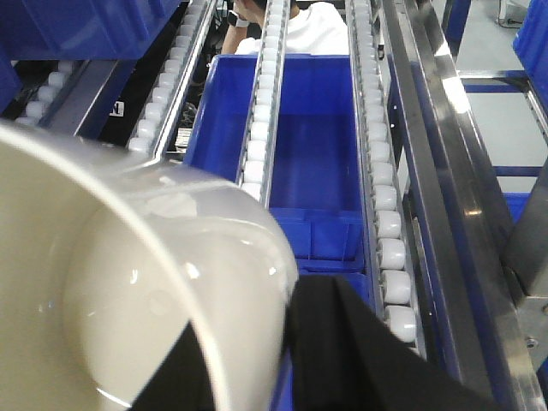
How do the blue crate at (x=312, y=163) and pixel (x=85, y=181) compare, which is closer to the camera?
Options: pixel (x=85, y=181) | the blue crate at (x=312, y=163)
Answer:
pixel (x=85, y=181)
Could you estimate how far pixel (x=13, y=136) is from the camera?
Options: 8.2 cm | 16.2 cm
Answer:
8.2 cm
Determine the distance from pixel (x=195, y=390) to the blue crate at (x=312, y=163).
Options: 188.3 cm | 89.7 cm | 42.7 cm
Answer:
89.7 cm
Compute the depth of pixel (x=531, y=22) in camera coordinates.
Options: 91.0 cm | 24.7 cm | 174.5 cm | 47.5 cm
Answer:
91.0 cm
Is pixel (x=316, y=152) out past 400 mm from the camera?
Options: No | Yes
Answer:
Yes
